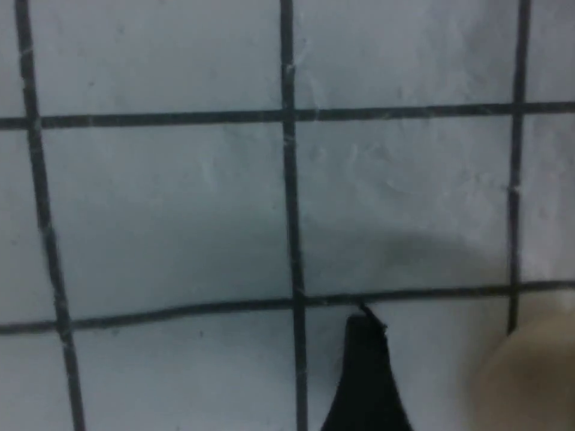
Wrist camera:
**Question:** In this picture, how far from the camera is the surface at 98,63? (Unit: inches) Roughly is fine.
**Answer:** It's roughly 5 inches from the lens.

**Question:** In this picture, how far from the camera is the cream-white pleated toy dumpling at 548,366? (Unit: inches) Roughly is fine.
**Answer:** It's roughly 5 inches from the lens.

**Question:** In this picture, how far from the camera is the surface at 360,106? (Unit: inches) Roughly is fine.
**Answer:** It's roughly 5 inches from the lens.

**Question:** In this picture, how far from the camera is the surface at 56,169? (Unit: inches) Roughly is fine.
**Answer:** It's roughly 5 inches from the lens.

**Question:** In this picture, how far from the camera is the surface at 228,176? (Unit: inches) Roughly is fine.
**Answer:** It's roughly 5 inches from the lens.

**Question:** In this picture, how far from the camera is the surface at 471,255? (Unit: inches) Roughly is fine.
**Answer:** It's roughly 5 inches from the lens.

